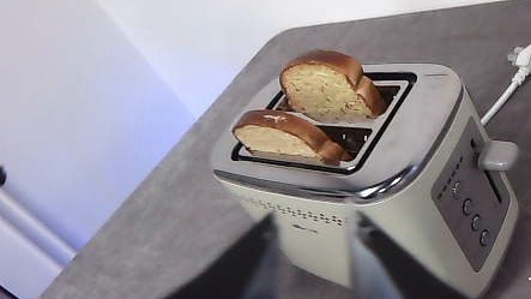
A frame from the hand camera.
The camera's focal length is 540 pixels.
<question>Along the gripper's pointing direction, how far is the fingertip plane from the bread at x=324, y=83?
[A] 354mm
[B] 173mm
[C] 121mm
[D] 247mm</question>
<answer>[A] 354mm</answer>
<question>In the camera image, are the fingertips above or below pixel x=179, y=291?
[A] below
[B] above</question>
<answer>[B] above</answer>
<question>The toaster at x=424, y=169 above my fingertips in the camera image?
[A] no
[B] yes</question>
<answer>[B] yes</answer>
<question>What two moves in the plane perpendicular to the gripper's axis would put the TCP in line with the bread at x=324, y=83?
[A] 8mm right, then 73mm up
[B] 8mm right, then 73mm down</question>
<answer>[B] 8mm right, then 73mm down</answer>
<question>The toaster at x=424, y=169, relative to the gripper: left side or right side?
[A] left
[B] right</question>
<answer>[B] right</answer>
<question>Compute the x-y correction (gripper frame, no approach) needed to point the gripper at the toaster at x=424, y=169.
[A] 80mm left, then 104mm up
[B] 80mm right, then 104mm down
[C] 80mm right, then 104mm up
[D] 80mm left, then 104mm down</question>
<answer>[B] 80mm right, then 104mm down</answer>
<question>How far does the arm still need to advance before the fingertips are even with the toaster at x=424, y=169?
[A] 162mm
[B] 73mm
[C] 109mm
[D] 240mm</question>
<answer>[D] 240mm</answer>
